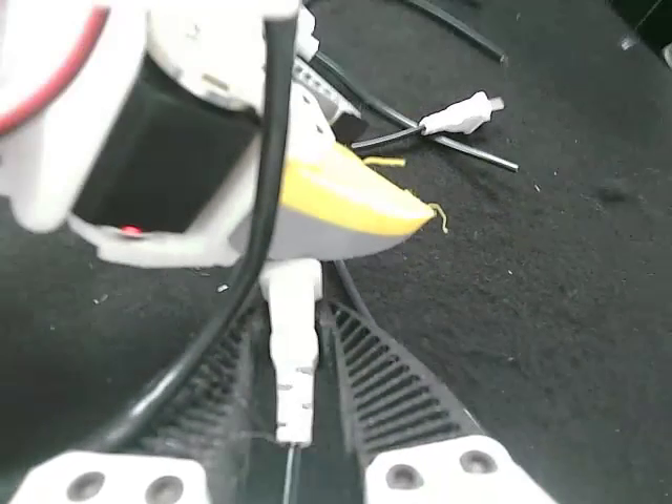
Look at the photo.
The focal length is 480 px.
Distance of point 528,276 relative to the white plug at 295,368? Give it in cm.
~18 centimeters.
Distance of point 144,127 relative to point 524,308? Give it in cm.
~21 centimeters.
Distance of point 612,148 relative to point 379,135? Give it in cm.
~16 centimeters.
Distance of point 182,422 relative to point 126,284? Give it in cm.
~13 centimeters.
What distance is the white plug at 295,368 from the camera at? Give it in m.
~0.11 meters.
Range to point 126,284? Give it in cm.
~20 centimeters.
